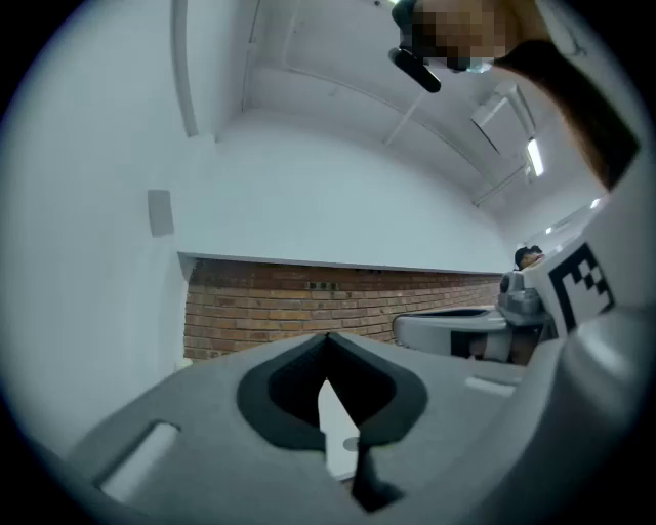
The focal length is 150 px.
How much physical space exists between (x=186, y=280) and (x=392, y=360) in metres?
1.016

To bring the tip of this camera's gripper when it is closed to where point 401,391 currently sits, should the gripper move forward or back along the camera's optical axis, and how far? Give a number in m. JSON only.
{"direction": "back", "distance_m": 0.064}

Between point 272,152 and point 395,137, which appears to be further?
point 395,137

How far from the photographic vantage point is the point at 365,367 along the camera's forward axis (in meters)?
0.068

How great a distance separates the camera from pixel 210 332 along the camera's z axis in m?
0.662

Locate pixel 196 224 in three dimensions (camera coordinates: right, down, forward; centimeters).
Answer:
(-69.5, -19.2, 67.4)

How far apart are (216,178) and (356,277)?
111.9cm

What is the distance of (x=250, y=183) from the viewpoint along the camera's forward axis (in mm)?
857

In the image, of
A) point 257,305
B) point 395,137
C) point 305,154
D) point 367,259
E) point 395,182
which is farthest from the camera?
point 395,137

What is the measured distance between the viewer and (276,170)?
950mm

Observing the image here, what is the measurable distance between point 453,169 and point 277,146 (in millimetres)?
2716

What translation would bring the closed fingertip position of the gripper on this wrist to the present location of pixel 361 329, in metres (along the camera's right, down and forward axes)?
(0.214, 0.394, 0.819)

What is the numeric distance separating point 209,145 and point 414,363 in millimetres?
1267

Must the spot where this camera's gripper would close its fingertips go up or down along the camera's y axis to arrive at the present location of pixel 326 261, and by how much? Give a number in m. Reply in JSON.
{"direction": "up", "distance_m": 0.042}

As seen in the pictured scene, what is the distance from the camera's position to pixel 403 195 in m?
1.338

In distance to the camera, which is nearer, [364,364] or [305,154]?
[364,364]

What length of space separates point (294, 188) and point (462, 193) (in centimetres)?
304.4

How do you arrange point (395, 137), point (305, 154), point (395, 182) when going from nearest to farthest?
point (305, 154) < point (395, 182) < point (395, 137)

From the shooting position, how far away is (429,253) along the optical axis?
3.895 feet

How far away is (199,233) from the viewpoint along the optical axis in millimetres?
669

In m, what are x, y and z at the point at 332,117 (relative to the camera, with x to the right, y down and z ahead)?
(0.068, -1.598, 1.371)

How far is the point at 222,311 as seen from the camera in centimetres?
72.3

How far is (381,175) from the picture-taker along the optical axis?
4.364 ft

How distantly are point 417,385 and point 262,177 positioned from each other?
112.5cm

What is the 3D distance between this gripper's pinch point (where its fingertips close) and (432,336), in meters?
0.084

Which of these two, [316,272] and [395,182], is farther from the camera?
[395,182]

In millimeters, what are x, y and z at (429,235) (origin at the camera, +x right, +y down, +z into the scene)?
(960, -228, 1275)
